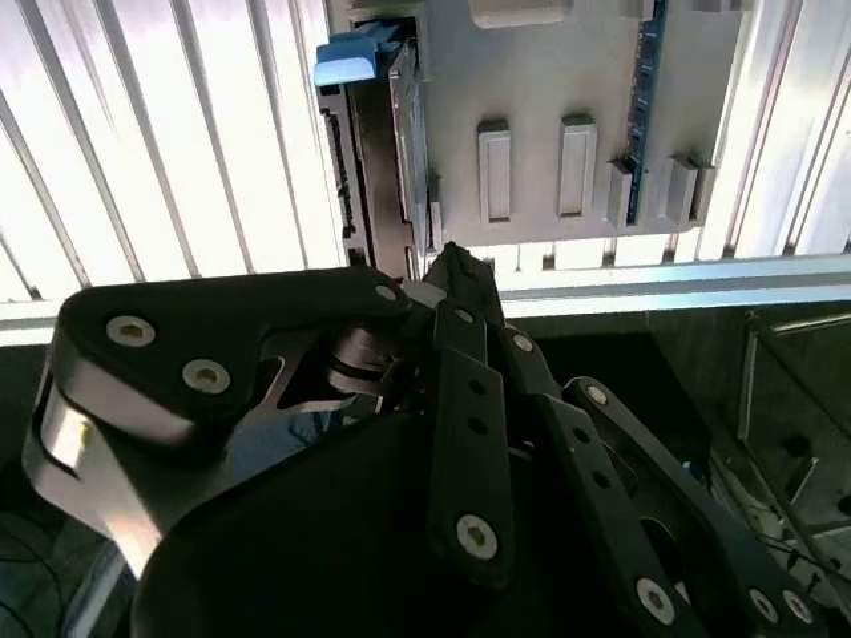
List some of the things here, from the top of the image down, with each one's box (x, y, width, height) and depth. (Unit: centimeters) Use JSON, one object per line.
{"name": "dark blue strip", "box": [625, 0, 41, 225], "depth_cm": 25.7}
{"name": "blue plastic clip", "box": [314, 21, 85, 65], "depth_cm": 13.6}

